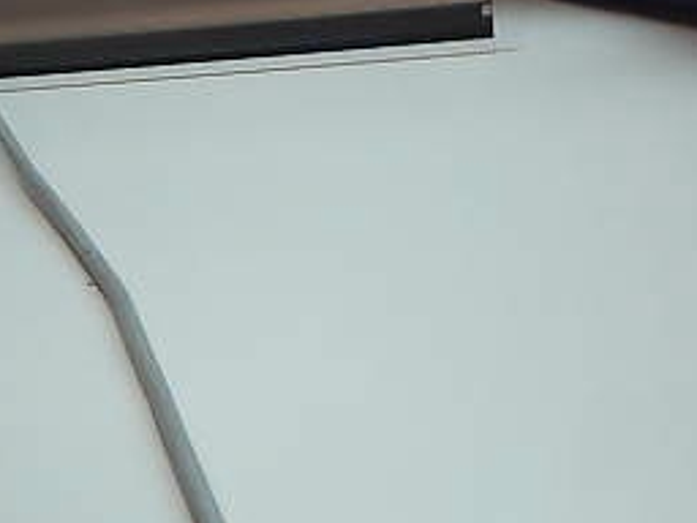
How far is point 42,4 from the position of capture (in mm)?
693

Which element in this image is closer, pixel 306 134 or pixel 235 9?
pixel 306 134

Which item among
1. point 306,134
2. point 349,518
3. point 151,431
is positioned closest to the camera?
point 349,518

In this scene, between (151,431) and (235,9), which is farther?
(235,9)

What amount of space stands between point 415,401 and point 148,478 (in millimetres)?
79

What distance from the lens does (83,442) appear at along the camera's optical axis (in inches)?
13.93

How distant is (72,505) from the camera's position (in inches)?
12.97

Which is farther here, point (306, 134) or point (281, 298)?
point (306, 134)

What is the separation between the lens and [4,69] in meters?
0.64

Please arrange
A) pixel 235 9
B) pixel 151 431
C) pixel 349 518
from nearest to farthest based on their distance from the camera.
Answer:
pixel 349 518
pixel 151 431
pixel 235 9

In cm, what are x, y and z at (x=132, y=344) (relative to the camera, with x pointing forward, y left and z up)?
(39.3, 7.0, -2.7)

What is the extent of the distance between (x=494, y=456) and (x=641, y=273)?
0.337 ft

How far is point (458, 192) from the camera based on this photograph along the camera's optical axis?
0.47 metres

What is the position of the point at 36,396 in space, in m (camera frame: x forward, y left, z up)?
(0.377, 0.097, -0.042)

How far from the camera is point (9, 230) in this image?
0.48 m

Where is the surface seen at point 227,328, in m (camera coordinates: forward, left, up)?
(0.400, 0.039, -0.022)

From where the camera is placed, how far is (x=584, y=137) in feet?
1.63

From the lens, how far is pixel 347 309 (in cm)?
40.2

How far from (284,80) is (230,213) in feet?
0.43

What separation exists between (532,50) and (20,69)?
258mm

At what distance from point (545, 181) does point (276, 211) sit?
100mm

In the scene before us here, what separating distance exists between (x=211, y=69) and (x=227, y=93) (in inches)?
1.27

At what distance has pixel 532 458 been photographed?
0.33 meters
